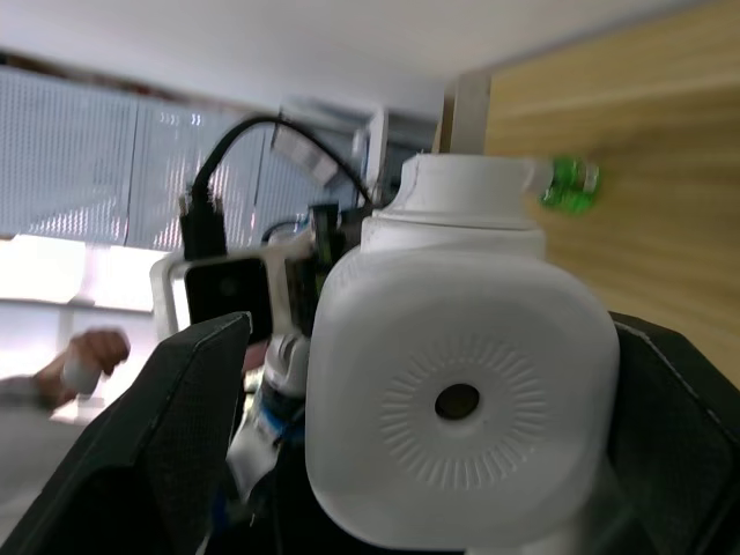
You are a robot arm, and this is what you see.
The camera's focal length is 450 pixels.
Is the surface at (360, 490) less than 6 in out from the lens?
Yes
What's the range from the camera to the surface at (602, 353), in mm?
79 mm
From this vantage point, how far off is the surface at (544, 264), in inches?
3.2 in
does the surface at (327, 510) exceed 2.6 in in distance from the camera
Yes
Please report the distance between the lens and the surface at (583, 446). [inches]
3.3 in
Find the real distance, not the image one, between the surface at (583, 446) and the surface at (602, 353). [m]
0.019 m
